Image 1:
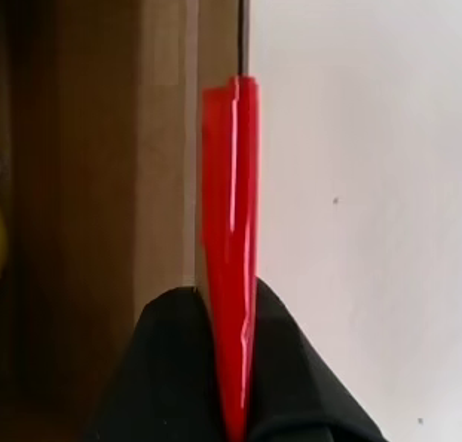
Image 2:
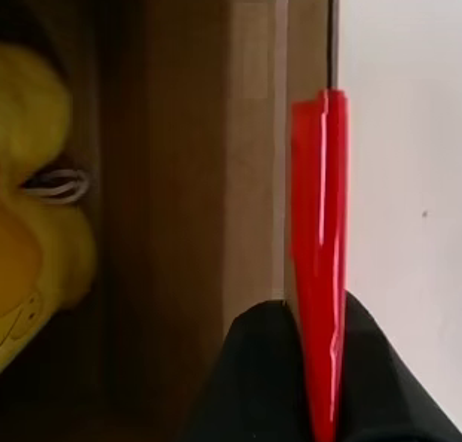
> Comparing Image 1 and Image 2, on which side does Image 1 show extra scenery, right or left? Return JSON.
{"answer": "right"}
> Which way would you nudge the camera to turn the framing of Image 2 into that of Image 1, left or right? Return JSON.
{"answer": "right"}
